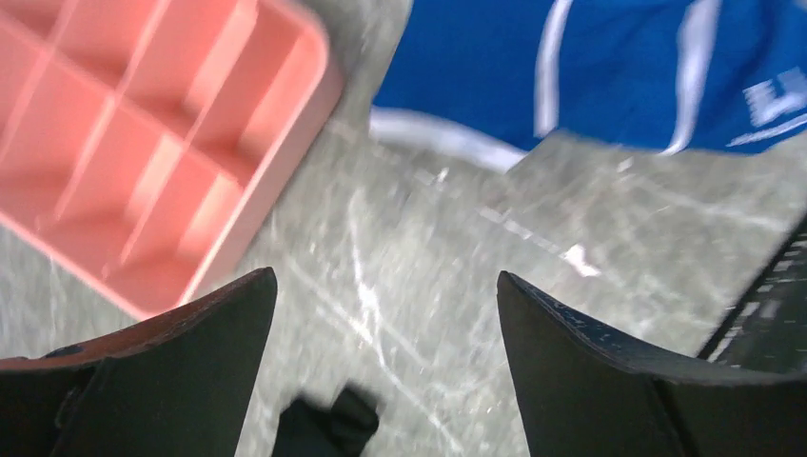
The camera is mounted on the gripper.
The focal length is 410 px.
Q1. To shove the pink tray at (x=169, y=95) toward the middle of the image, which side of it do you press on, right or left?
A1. left

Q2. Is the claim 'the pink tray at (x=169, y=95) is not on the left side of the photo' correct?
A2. no

